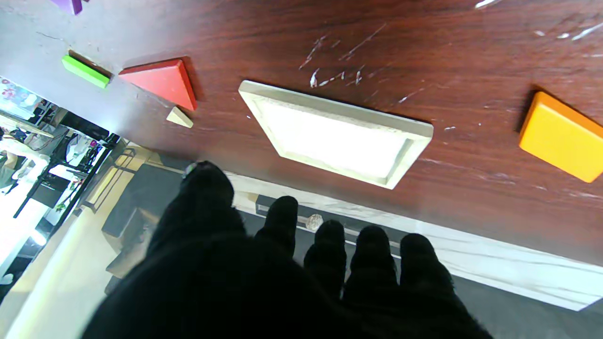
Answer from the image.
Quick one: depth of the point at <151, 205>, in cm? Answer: 69.7 centimeters
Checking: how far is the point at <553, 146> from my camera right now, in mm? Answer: 168 millimeters
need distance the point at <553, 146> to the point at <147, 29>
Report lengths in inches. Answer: 12.4 inches
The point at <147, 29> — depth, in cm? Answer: 21.0 centimeters
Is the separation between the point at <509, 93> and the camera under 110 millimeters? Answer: No
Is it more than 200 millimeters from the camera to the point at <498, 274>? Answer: Yes
